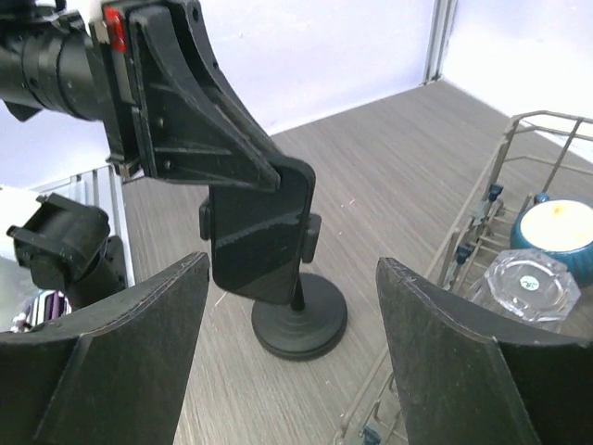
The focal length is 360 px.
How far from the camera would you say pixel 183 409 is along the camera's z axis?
37.3cm

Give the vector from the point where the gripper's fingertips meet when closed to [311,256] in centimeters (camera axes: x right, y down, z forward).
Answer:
(1.3, 0.8, 13.1)

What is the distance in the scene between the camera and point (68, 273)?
1.257 feet

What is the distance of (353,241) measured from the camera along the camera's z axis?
1.655 feet

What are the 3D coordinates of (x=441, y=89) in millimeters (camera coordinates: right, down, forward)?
(307, -283, 771)

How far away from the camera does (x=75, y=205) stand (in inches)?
15.87

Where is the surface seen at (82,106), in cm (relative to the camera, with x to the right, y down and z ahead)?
(-13.2, -7.1, 22.1)

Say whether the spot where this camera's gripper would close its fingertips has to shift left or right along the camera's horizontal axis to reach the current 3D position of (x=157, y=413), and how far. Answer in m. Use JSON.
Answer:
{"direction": "left", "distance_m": 0.036}

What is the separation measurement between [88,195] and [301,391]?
0.512 m

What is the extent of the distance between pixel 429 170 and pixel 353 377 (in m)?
0.364

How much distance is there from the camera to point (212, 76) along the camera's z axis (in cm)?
22.7

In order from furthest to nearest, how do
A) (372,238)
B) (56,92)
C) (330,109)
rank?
(330,109)
(372,238)
(56,92)

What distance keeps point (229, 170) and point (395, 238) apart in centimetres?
32.4

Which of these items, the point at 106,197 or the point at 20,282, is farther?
the point at 106,197

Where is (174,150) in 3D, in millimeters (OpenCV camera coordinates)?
(-78, -45, 229)

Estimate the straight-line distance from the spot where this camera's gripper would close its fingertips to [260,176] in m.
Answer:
0.101

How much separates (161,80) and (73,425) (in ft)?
0.596

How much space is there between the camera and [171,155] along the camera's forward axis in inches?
9.18

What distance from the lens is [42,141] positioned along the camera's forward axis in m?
0.627

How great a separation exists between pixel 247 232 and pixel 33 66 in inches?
6.50

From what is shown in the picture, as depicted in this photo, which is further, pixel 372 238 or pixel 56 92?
pixel 372 238

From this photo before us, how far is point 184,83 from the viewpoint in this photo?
0.203 m

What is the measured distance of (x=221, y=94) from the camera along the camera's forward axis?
0.232m

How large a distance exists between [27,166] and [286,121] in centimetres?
49.9

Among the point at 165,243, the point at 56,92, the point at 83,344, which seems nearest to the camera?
the point at 83,344

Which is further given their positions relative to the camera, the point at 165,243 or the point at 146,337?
the point at 165,243

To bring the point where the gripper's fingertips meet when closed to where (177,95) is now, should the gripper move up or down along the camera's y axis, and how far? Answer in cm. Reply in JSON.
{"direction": "up", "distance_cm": 9.0}
